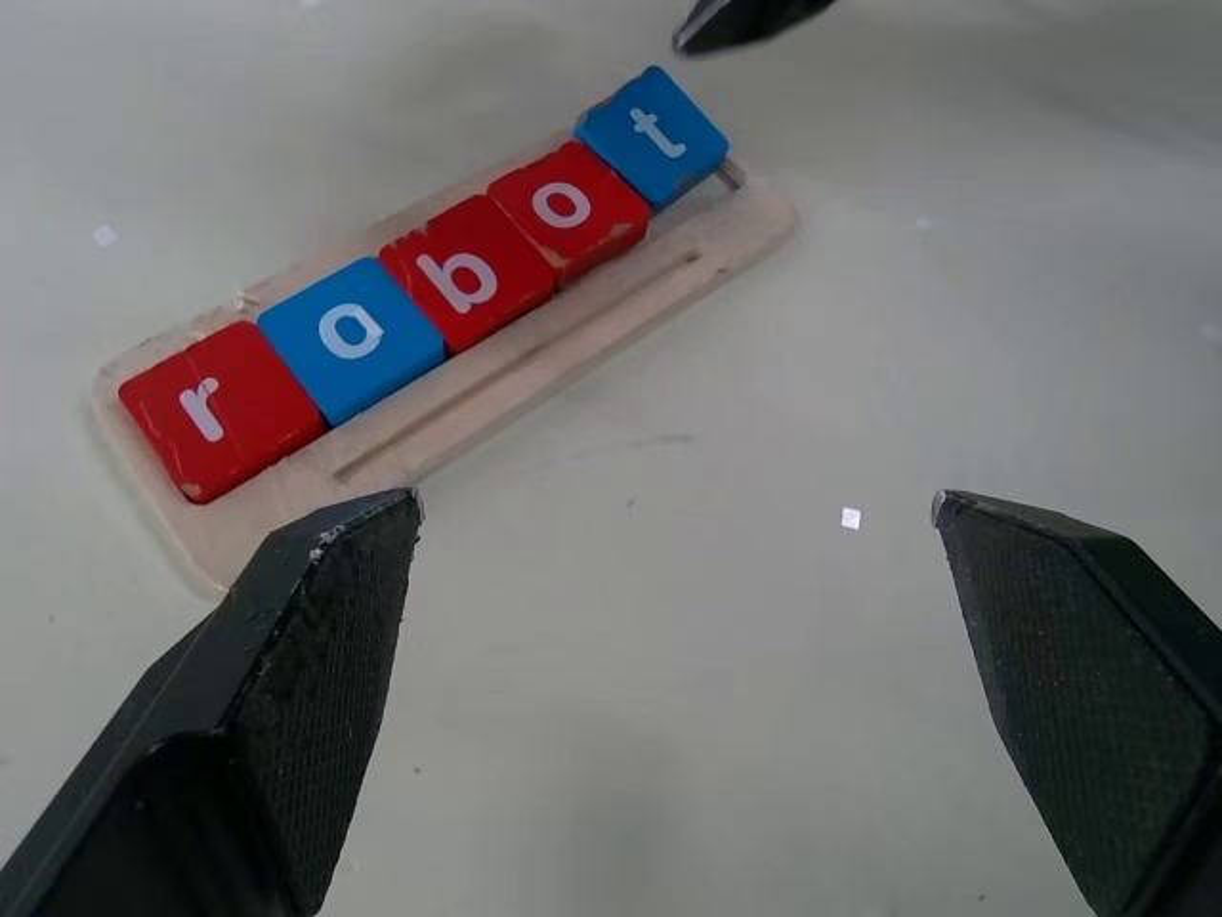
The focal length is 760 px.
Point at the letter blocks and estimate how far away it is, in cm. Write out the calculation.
Pixel: (430, 287)
Endpoints: (418, 303), (526, 238)
Size in the image = sqrt((526 - 418)^2 + (303 - 238)^2) = 126 px
Physical size: about 3.0 cm
Distance from the camera = focal length * physical size / size in the image = 760 * 3.0 / 126 = 18.1 cm
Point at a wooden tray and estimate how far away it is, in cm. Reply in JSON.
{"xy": [632, 308], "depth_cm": 18.2}
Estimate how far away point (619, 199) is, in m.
0.182
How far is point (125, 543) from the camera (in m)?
0.143
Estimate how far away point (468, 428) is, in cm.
16.3
